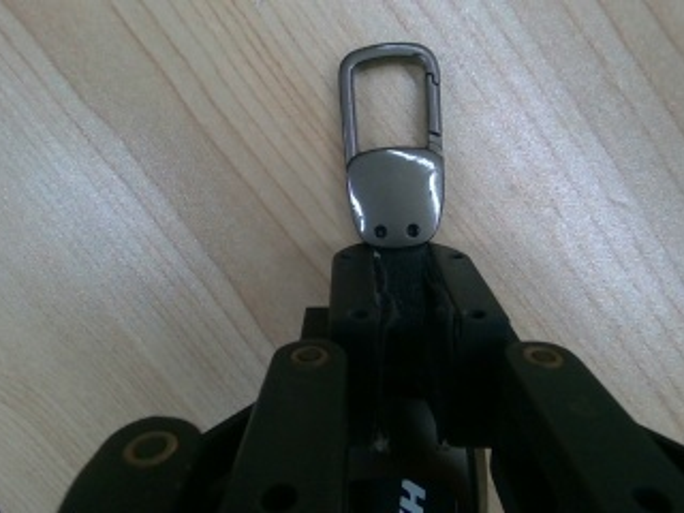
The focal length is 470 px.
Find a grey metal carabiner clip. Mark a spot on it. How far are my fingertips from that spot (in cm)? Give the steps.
Where the fingertips would meet: at (395, 283), depth ≈ 11.2 cm
Grey metal carabiner clip: at (392, 137), depth ≈ 10.5 cm
Forward = object depth - fingertip depth = 10.5 - 11.2 = -0.7 cm
Right of the fingertips ≈ -0.1 cm
Down from the fingertips ≈ -3.3 cm
Total distance = √(forward² + right² + down²) = √((-0.7)² + (-0.1)² + (-3.3)²) = 3.4 cm
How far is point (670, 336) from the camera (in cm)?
11.0
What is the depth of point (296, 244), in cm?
10.9
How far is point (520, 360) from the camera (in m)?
0.07
